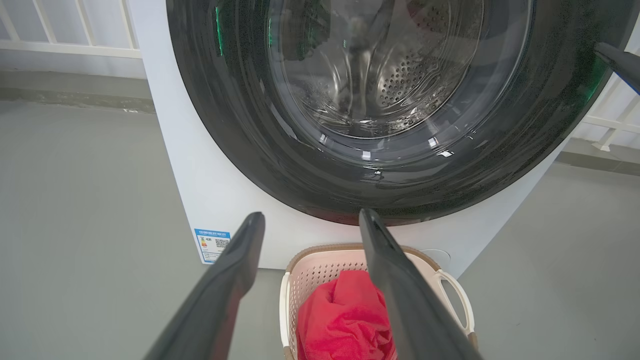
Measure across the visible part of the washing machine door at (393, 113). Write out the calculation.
Physical span ~ 43.8 cm
Edges: (198, 113), (585, 113)
Span in the image = 585 - 198 = 387 px
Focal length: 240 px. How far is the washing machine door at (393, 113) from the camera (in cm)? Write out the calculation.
Depth = focal length * physical span / span in the image = 240 * 43.8 / 387 = 27.2 cm
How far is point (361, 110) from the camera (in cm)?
33.8
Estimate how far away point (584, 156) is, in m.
1.04
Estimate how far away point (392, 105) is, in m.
0.34
